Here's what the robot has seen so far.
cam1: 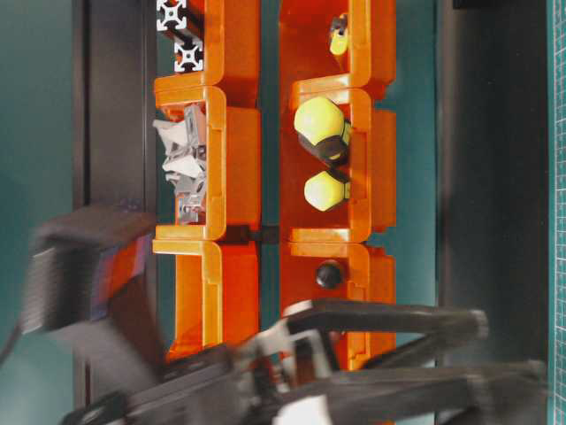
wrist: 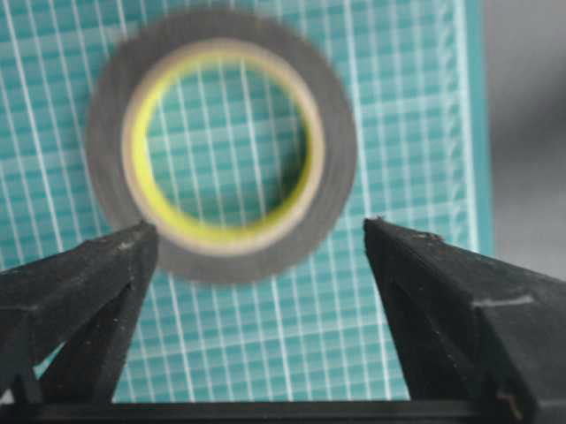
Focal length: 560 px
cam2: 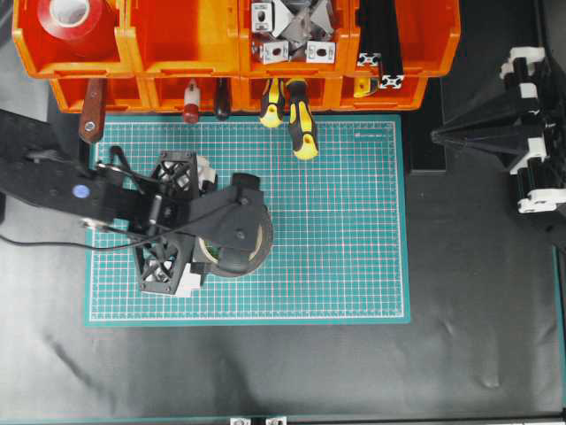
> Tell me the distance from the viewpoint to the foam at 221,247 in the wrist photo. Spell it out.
Two hundred fifty millimetres.
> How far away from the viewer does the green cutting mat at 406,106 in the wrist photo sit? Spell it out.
Two hundred sixty-two millimetres.
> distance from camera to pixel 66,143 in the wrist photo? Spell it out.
Two hundred sixty-five millimetres.
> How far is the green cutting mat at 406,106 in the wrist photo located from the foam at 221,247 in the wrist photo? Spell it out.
One hundred eight millimetres.
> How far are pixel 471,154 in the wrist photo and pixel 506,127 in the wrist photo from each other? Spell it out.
Twenty-one millimetres.
